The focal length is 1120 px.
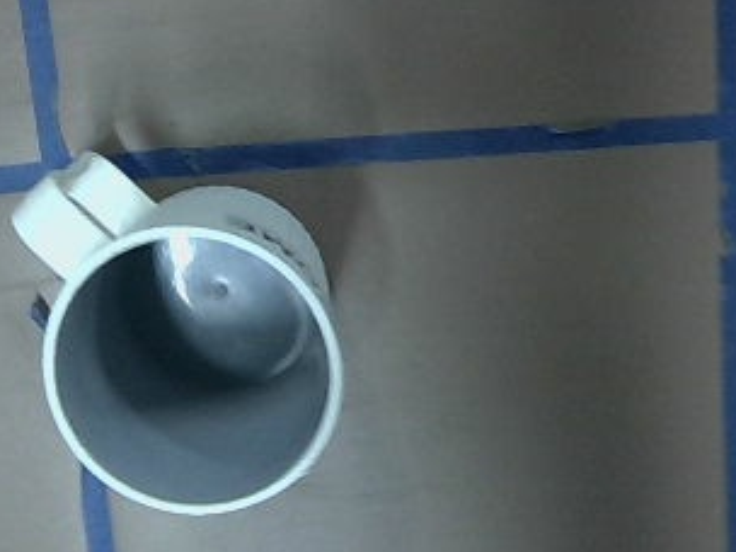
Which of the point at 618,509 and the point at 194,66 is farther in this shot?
the point at 618,509

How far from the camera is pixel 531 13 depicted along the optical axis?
38.9 centimetres

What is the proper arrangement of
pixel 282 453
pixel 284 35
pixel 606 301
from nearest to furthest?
pixel 282 453
pixel 284 35
pixel 606 301

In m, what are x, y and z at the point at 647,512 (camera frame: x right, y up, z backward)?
(0.106, -0.089, -0.433)

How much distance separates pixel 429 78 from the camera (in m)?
0.39

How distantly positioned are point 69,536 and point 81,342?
11.8 cm

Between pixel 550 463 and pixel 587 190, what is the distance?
10.4 centimetres

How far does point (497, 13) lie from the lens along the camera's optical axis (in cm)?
38.8

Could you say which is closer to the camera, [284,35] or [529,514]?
[284,35]

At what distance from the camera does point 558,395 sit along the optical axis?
421mm

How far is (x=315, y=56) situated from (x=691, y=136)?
136 mm

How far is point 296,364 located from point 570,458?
11.0 centimetres

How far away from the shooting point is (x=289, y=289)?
406 mm

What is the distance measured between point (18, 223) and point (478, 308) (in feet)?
0.56

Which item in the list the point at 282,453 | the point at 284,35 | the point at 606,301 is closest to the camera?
the point at 282,453

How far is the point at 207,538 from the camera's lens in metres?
0.43

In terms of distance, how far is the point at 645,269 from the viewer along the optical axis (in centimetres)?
41.2

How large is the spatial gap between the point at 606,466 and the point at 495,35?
0.17 m

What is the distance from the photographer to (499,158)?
0.40m

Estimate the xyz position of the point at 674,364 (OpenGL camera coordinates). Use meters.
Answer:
(0.113, -0.032, -0.420)

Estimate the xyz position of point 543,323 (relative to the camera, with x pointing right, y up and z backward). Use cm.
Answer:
(6.4, -1.7, -41.4)

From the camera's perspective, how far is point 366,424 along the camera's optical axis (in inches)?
16.56
